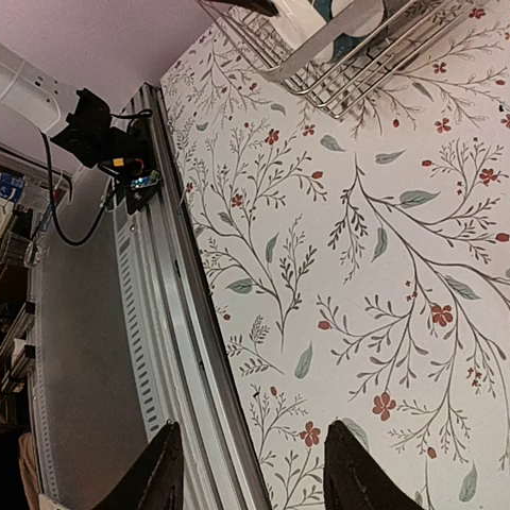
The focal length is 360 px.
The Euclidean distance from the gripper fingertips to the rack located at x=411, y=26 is 14.7 inches.
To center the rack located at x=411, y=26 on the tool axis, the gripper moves 6.4 inches to the right and 6.7 inches up.
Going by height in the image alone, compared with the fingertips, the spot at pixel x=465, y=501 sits lower.
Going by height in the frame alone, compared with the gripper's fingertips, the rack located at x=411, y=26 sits higher.
